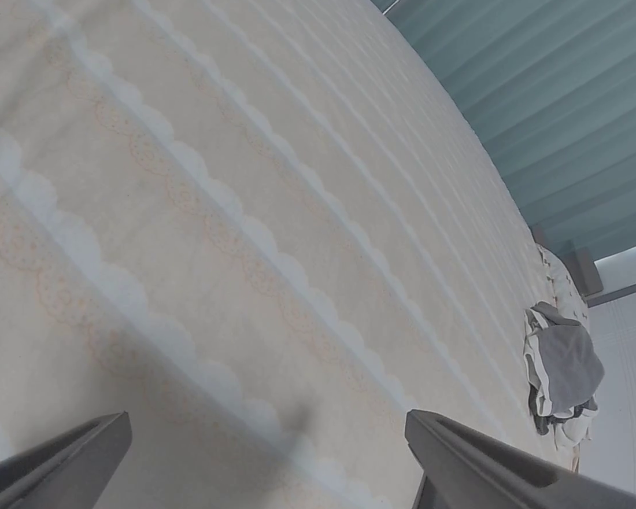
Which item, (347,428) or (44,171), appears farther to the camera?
(347,428)

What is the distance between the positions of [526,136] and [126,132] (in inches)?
66.69

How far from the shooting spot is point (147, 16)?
0.165 metres

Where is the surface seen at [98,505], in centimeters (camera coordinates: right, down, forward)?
(-7.4, 8.9, 6.6)

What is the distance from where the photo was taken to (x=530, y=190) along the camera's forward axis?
1430 millimetres

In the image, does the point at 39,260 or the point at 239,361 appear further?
the point at 239,361

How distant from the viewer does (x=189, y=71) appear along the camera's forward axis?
0.174 m

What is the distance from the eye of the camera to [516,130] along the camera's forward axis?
1.296 meters

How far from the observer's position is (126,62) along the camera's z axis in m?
0.141

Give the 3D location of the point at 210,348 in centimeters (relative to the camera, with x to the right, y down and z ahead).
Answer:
(-4.6, 4.1, 12.2)

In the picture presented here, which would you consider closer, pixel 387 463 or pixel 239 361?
pixel 239 361

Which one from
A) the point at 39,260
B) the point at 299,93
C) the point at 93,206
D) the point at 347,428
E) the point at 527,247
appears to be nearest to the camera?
the point at 39,260

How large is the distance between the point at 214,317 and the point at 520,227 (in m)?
1.210

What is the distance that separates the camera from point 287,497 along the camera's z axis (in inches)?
4.65

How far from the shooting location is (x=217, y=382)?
0.118 metres

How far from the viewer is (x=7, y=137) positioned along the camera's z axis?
84 millimetres

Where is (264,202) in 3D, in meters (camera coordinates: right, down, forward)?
(-0.031, -0.032, 0.176)

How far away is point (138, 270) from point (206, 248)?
0.036m

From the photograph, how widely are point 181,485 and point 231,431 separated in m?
0.031

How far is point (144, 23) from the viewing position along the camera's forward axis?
0.161 meters

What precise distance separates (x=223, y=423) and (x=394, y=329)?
5.84 inches

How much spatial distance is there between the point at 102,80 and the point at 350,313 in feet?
0.678

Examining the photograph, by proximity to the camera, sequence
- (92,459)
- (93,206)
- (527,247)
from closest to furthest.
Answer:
(92,459) < (93,206) < (527,247)
